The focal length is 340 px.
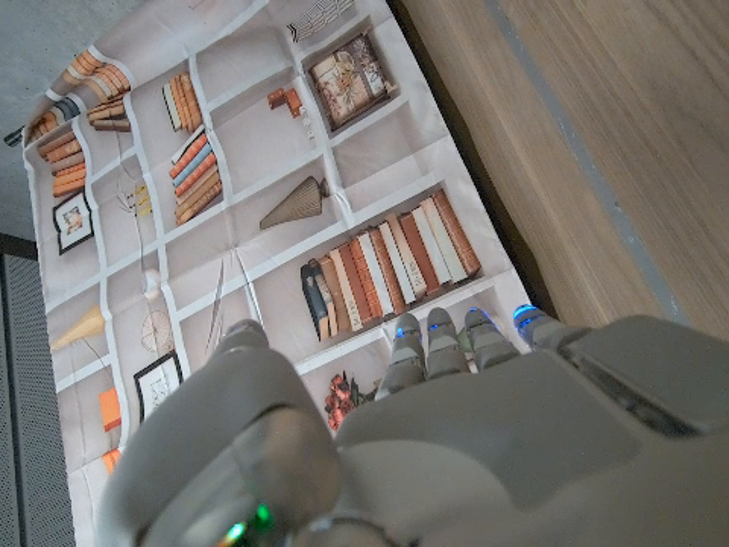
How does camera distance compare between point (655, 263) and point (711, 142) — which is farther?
point (655, 263)

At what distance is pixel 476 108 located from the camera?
466mm

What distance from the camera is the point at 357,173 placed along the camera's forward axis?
22.14 inches

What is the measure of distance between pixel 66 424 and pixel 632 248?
0.88 metres

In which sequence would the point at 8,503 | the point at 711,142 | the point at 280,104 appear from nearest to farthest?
the point at 711,142, the point at 280,104, the point at 8,503

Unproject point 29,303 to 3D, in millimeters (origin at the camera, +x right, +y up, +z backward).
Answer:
(-1213, -100, -1175)

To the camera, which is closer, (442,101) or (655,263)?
(655,263)

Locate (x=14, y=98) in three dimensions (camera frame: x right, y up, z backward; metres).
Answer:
(-0.904, 0.414, -0.860)

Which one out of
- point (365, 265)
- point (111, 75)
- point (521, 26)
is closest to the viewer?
point (521, 26)

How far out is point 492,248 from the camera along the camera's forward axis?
1.560 ft

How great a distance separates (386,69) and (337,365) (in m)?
0.46

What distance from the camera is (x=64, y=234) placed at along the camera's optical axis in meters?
0.70

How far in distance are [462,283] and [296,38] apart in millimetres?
548

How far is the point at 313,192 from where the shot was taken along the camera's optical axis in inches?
22.79

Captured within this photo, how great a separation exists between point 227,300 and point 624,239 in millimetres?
541

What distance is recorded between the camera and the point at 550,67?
279 millimetres

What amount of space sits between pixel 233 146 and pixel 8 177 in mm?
944

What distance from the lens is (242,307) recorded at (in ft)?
1.86

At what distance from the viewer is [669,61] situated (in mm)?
182

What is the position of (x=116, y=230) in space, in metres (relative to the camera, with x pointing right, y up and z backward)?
(-0.506, 0.080, -0.672)

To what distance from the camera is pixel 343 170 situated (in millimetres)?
572

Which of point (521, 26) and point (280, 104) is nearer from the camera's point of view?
point (521, 26)

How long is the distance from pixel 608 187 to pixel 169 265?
0.66 meters
